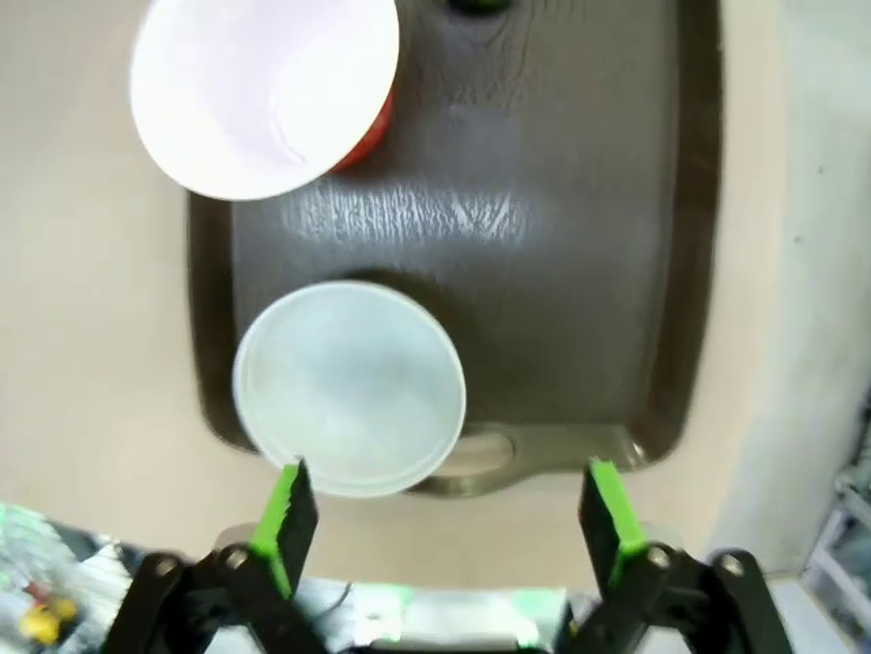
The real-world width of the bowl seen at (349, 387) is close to 0.12m.
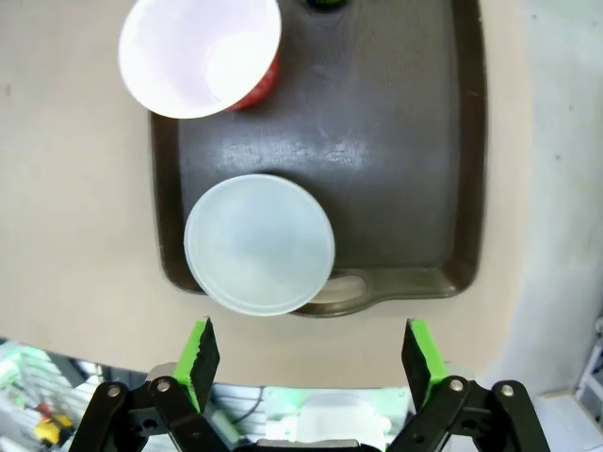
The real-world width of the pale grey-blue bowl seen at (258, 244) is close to 0.12m.
